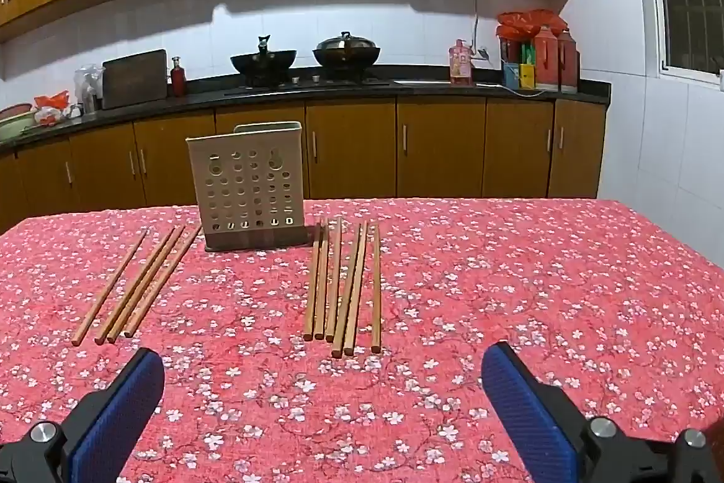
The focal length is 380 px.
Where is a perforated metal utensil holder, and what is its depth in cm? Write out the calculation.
Location: (247, 172)
Edge pixels: (196, 191), (302, 183)
Apparent size = √((302 - 196)² + (191 - 183)²) = 106 px
Real size ≈ 12.8 cm
Distance from the camera = focal length · real size / apparent size = 380 · 12.8 / 106 = 45.9 cm
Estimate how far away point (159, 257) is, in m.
0.45
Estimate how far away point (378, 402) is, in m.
0.25
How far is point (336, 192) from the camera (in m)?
1.68
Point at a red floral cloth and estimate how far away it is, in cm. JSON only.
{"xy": [274, 450], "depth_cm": 21.1}
